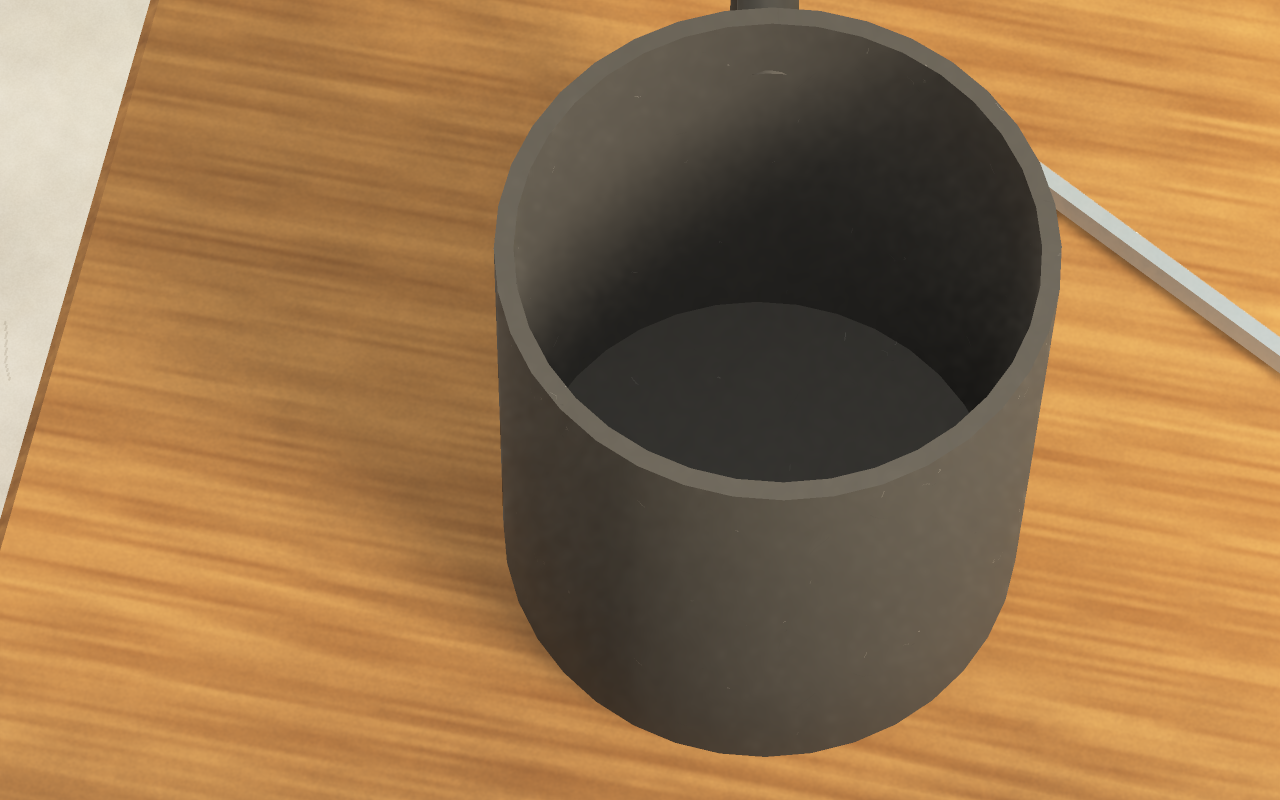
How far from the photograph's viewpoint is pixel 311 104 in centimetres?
89.4

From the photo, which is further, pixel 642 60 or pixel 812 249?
pixel 812 249

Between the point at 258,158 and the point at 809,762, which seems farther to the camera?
the point at 258,158

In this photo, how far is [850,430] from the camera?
859 mm

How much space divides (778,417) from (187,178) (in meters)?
0.114

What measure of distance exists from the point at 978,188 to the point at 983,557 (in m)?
0.059

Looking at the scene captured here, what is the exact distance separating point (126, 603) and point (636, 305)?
0.100 meters

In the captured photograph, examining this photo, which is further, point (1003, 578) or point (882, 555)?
point (1003, 578)

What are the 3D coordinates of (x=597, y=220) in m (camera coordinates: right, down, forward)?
(-0.007, -0.029, 0.824)

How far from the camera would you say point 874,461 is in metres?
0.856

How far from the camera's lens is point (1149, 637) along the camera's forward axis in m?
0.846

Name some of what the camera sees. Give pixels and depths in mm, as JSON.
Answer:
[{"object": "mug", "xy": [773, 336], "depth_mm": 868}]

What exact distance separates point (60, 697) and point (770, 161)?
0.482ft

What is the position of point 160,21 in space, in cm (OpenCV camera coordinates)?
(-8.5, -6.7, 90.2)

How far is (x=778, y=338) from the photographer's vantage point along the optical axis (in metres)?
0.867

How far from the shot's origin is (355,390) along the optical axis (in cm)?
86.7

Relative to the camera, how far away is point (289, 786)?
32.74 inches

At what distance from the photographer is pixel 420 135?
0.891 meters
